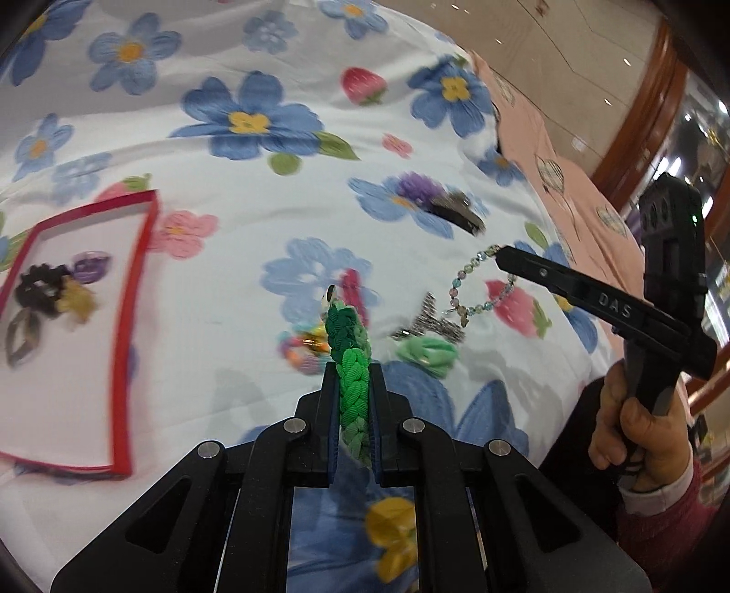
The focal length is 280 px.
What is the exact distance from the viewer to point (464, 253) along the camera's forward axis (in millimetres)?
355

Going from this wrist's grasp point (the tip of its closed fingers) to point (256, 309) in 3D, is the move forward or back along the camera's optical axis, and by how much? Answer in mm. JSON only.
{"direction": "forward", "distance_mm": 93}

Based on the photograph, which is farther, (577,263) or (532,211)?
(577,263)

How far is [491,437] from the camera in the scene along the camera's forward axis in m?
0.19

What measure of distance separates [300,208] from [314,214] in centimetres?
1.9

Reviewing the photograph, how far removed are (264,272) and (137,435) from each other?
0.18m

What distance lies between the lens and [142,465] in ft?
0.39

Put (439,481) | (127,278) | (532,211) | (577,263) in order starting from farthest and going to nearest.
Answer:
(577,263) > (532,211) > (127,278) > (439,481)

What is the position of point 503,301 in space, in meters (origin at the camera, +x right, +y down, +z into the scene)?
(0.190, 0.002, 0.317)

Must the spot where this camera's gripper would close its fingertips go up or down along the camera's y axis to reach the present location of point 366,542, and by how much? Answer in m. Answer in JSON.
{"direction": "down", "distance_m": 0.112}

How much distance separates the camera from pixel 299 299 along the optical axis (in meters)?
0.24

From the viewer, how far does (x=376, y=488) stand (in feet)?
0.49

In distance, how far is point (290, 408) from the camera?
0.18 metres

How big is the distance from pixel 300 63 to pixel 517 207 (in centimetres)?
56.7

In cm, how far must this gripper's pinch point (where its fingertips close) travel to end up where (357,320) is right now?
2.5

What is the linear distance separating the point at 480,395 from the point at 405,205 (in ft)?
0.88

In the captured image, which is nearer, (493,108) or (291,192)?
(291,192)

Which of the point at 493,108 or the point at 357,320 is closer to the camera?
the point at 357,320

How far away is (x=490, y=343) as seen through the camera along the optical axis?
0.26m

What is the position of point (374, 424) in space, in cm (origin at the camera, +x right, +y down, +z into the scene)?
(0.7, 3.9, 8.2)

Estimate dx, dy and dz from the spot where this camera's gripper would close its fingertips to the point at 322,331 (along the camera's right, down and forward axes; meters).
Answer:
(-0.023, -0.010, 0.093)

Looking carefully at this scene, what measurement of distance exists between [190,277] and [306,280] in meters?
0.11

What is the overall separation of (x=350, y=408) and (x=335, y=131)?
0.53 meters

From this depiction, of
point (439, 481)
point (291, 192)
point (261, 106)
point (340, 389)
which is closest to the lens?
point (439, 481)

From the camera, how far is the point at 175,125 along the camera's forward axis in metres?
0.34

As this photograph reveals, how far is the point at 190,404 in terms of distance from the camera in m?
0.16

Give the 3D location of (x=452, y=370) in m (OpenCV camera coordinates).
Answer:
(0.088, 0.061, 0.230)
